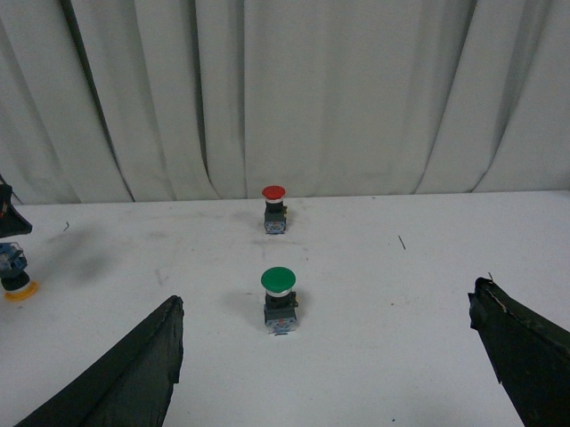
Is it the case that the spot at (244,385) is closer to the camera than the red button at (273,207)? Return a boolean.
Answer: True
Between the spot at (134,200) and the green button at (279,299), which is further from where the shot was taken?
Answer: Of the green button at (279,299) and the spot at (134,200), the camera is farther from the spot at (134,200).
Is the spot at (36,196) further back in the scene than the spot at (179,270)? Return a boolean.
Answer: True
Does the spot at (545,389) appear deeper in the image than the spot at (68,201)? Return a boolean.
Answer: False
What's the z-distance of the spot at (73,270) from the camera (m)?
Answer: The spot at (73,270) lies at roughly 0.535 metres from the camera.
